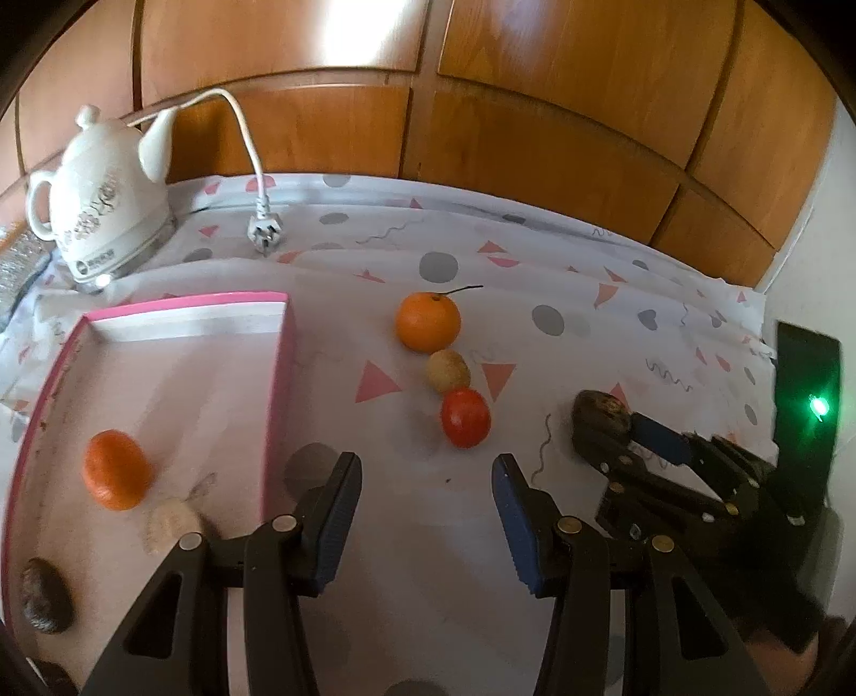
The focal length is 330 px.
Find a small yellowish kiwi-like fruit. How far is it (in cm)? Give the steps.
Position in the image: (447, 370)
Edge pixels: (426, 376), (466, 365)
Apparent size = √((466 - 426)² + (376 - 365)²) = 41 px
Real size ≈ 2.3 cm
Depth = focal length × real size / apparent size = 330 × 2.3 / 41 = 18.5 cm
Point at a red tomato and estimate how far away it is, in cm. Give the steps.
Position in the image: (465, 414)
Edge pixels: (459, 389), (472, 446)
Apparent size = √((472 - 459)² + (446 - 389)²) = 58 px
Real size ≈ 3.0 cm
Depth = focal length × real size / apparent size = 330 × 3.0 / 58 = 17.1 cm
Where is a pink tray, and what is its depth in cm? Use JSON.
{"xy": [194, 375], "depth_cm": 16.1}
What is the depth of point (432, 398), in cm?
18.4
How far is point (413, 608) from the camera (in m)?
0.114
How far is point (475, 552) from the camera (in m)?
0.135
